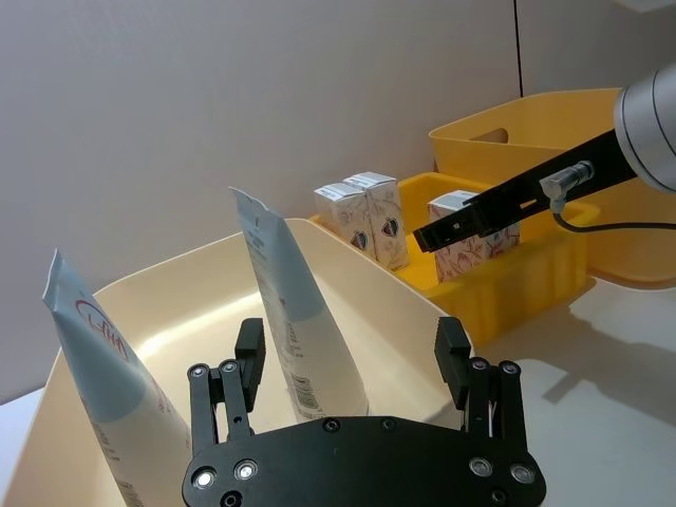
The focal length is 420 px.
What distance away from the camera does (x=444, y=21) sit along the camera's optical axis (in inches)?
19.57

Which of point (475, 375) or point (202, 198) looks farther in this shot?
point (202, 198)

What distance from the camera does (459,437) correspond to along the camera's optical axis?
4.53 inches

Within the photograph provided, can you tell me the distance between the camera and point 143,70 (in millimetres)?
394

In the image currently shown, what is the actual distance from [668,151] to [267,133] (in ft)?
1.208

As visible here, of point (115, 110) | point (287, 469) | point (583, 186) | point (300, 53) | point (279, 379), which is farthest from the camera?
point (300, 53)

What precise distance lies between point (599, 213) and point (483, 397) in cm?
25.8

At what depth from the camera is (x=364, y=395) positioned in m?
0.272

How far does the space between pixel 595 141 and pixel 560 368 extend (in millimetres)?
162

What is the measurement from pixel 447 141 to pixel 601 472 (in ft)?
1.162

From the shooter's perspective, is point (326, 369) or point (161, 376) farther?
point (161, 376)

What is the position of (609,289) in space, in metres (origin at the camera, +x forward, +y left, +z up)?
(0.350, -0.232, -0.029)

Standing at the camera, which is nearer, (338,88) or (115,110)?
(115,110)

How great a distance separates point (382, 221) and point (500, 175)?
0.413 ft

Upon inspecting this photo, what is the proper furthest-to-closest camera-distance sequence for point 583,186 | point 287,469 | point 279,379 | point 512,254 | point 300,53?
1. point 300,53
2. point 279,379
3. point 512,254
4. point 583,186
5. point 287,469

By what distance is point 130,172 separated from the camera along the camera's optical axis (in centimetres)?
41.7

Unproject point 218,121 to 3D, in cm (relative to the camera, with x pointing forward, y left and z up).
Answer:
(43.5, 12.5, 14.0)

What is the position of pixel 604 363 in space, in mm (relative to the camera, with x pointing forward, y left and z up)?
(284, -185, -75)

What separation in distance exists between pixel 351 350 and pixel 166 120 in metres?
0.290

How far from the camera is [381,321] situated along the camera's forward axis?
1.125ft

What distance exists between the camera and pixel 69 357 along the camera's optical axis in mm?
166

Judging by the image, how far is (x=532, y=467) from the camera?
4.25 inches

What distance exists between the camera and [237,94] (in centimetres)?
43.4
